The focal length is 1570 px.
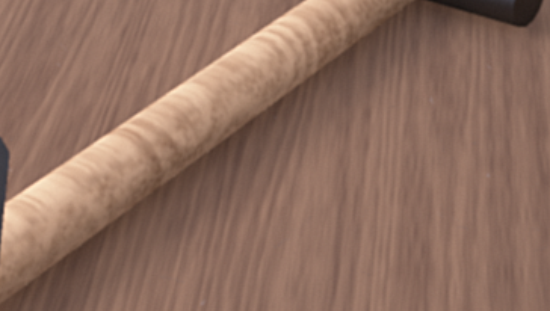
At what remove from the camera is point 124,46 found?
634mm

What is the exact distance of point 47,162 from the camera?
566 millimetres

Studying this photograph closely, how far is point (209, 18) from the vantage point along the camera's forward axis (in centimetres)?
65.0

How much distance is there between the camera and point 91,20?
65.4cm

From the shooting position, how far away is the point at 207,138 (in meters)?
0.549

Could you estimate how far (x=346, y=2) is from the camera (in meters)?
0.606

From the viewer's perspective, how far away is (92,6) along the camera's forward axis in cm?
66.4

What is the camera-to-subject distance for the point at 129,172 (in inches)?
20.56
